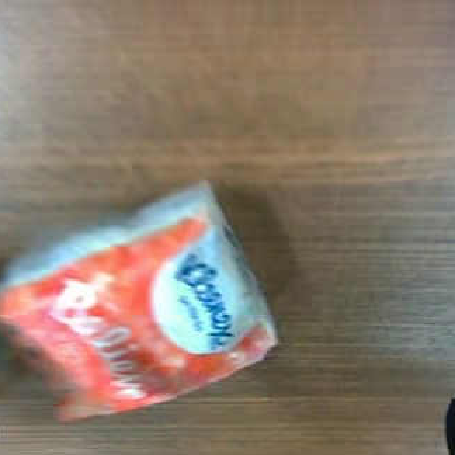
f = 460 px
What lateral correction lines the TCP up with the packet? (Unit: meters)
left by 0.025
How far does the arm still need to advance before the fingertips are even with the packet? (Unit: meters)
0.035
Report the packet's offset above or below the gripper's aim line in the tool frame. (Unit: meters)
up by 0.006
